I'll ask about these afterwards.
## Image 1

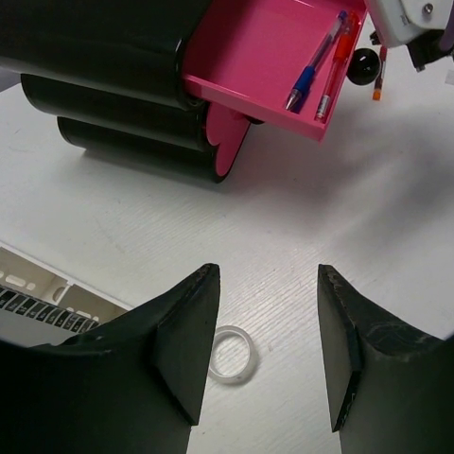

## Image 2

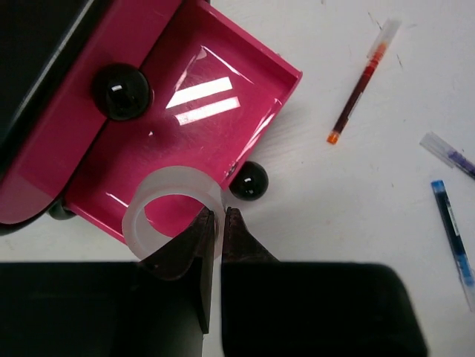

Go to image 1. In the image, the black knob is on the right.
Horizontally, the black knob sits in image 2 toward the left.
